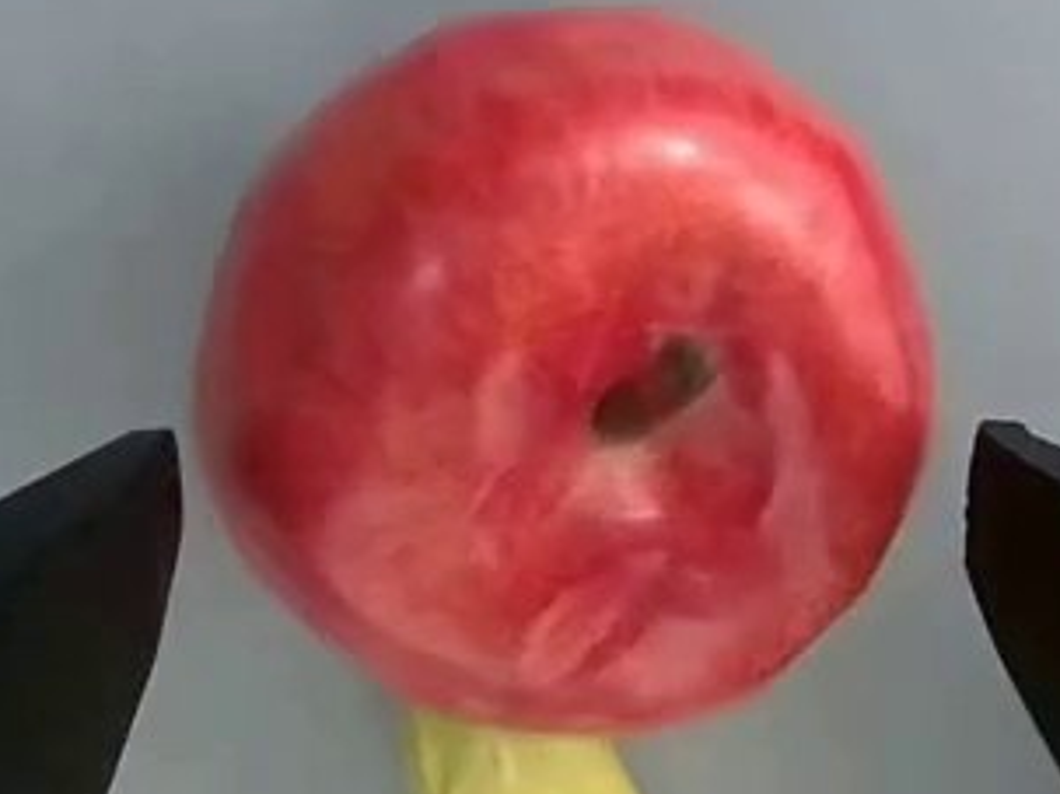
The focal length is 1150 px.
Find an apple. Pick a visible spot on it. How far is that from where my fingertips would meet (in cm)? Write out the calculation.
Where the fingertips would meet: at (596, 488), depth ≈ 10.9 cm
Apple: at (564, 358), depth ≈ 9.7 cm
Forward = object depth - fingertip depth = 9.7 - 10.9 = -1.2 cm
Right of the fingertips ≈ -0.4 cm
Down from the fingertips ≈ -1.3 cm
Distance = √(forward² + right² + down²) = √((-1.2)² + (-0.4)² + (-1.3)²) = 1.8 cm
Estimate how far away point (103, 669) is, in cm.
8.8
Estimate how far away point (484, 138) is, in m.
0.097
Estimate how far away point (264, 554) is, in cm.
10.5
